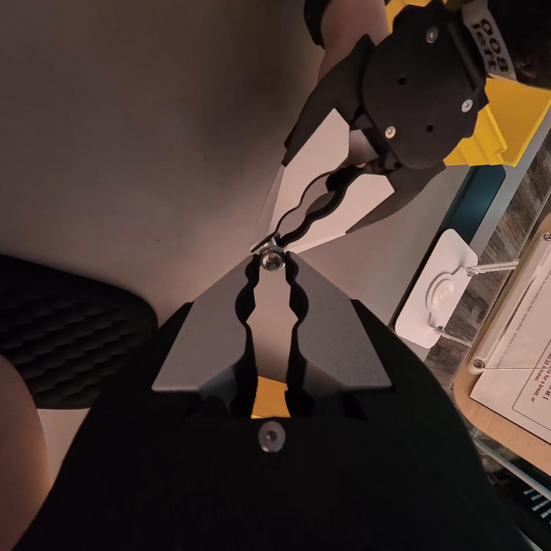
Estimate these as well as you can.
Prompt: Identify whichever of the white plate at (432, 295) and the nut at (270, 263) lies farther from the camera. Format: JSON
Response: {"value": "white plate"}

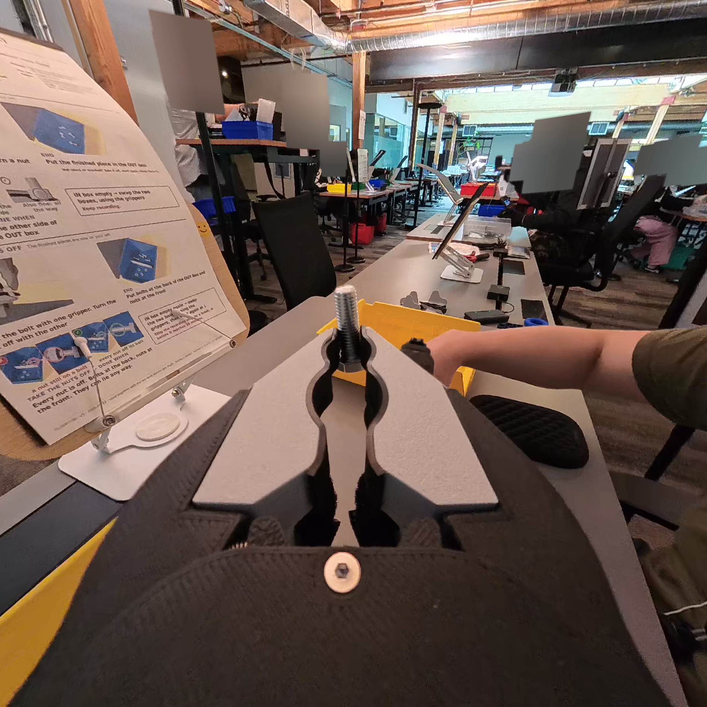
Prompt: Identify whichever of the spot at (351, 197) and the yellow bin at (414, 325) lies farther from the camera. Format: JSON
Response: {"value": "spot at (351, 197)"}

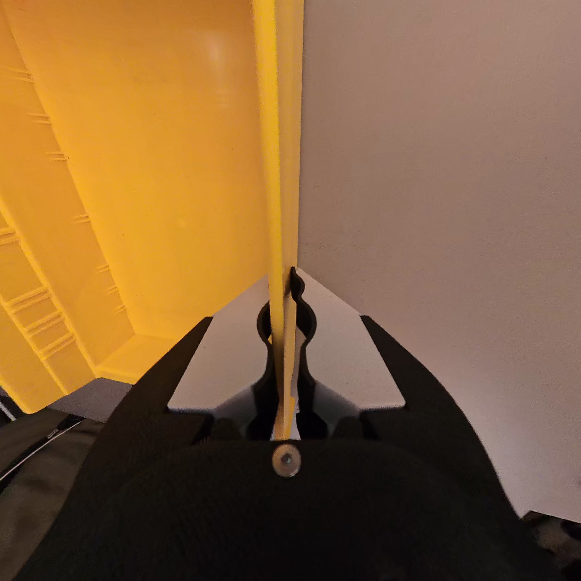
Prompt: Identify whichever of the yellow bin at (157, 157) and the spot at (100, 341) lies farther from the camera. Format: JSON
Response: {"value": "spot at (100, 341)"}

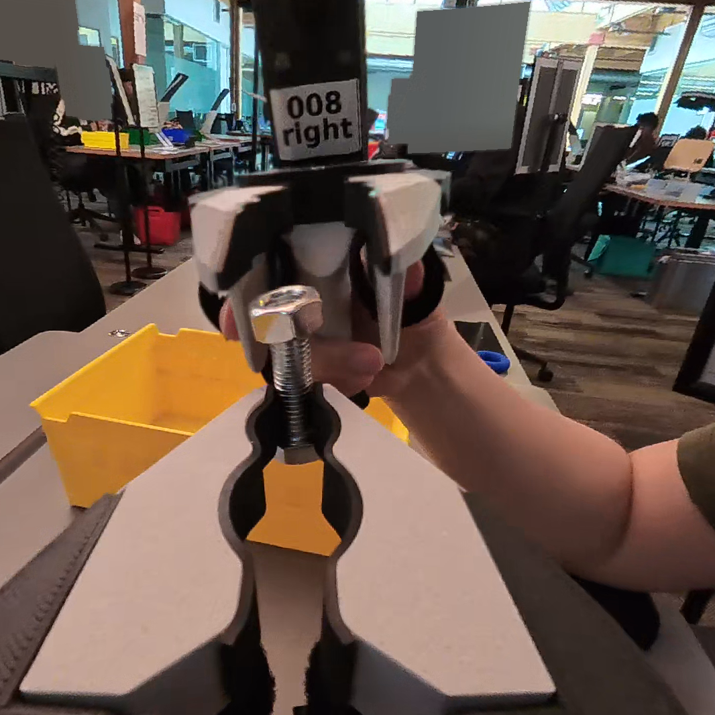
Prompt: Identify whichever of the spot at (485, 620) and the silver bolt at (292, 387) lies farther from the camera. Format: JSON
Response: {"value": "silver bolt at (292, 387)"}

